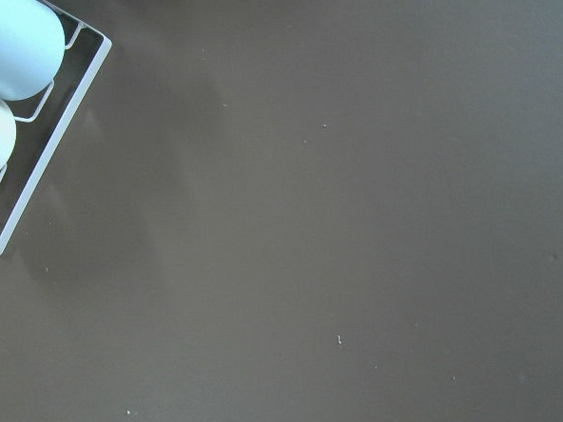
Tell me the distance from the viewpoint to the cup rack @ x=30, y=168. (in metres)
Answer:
0.40
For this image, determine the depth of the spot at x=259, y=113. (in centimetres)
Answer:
39
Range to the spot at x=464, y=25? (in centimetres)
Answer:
38
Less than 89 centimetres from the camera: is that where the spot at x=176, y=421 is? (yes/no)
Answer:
yes
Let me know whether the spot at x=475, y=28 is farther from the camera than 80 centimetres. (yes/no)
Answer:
no
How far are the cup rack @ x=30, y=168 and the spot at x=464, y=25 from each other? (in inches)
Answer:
16
